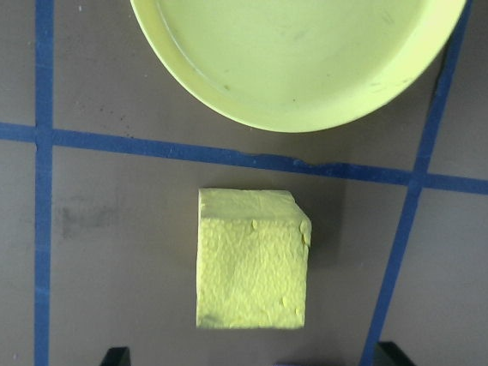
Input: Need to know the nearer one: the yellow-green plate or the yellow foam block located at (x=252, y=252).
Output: yellow foam block
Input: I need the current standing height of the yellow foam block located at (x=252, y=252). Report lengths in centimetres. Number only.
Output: 6.5
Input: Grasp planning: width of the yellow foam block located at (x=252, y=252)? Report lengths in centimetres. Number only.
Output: 5.5
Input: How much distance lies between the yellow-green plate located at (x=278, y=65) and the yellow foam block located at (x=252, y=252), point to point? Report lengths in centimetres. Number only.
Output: 11.1
